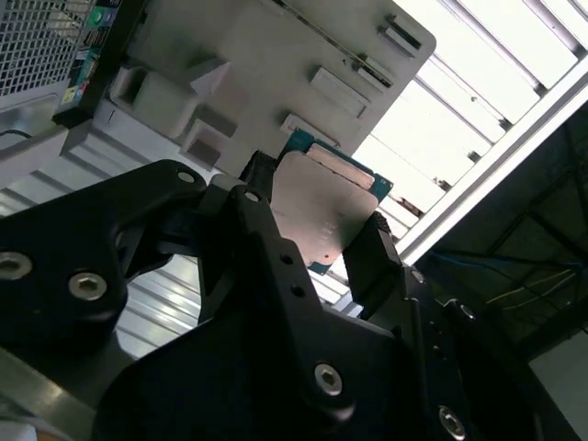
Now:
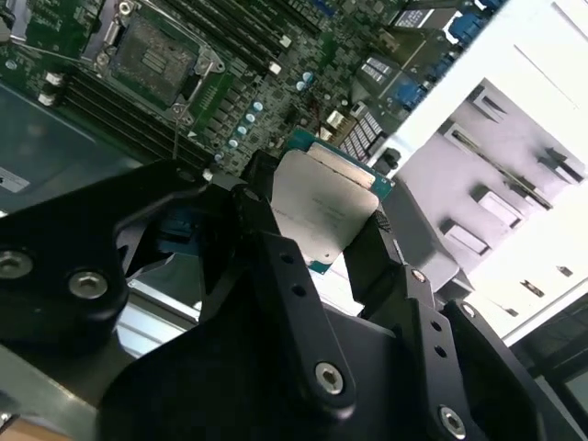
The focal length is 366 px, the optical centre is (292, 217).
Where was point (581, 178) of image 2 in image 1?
[420, 45]
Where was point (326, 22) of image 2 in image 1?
out of view
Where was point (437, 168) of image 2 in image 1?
[260, 42]
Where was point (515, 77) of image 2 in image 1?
out of view
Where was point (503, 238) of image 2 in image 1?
[356, 136]
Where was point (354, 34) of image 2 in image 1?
out of view
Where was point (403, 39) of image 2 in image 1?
out of view
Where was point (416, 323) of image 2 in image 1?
on the gripper
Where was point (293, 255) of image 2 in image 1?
on the gripper
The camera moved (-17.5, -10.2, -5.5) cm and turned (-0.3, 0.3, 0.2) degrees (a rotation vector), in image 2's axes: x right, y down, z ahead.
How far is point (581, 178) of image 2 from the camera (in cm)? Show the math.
Match in image 1: (420, 45)
Lens distortion: small
Corrected for the turn = (420, 45) rotated by (0.3, -0.3, -0.2) degrees = (418, 43)
Shift in x = 418 - 581 = -163 px
Pixels from centre = 418 - 292 = 126 px
Depth = (focal length · move right - pixels from centre · move ahead) / shift = (366 · (-17.5) - 126 · (-5.5)) / (-163) = (-6405 - (-693)) / (-163) = -5712 / (-163) = 35.0 cm
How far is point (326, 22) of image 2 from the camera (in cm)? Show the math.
Match in image 1: out of view, so can't triangulate
Estimated depth ≈ 29.2 cm
